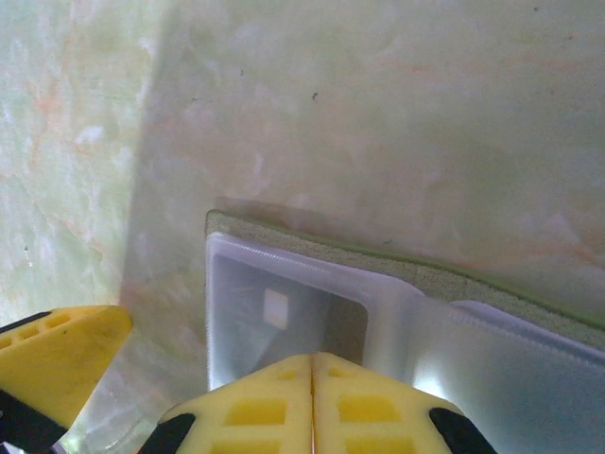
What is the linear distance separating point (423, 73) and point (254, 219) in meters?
0.07

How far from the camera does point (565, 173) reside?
70 mm

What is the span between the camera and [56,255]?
234mm

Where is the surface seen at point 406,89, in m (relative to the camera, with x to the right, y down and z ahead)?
(0.024, -0.032, 0.085)

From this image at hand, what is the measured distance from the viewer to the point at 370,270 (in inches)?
3.72

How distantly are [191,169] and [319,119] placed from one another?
5.9cm

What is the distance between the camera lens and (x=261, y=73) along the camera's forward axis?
109 mm

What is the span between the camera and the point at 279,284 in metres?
0.11

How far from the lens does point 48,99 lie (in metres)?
0.20

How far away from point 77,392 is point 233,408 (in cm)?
15.4

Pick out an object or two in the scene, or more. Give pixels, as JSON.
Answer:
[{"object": "clear sleeve", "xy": [284, 284]}]

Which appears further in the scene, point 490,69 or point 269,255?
point 269,255

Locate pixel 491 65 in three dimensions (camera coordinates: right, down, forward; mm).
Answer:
(38, -33, 74)

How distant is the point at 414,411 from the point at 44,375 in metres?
0.18

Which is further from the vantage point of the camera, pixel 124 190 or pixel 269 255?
pixel 124 190

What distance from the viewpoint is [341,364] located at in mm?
83

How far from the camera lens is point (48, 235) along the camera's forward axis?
0.771ft
